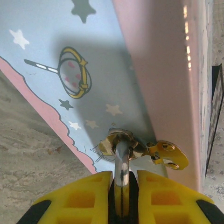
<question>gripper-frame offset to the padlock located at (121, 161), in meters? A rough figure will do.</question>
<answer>Shift 0.00 metres to the right, 0.02 metres up and 0.01 metres back.</answer>
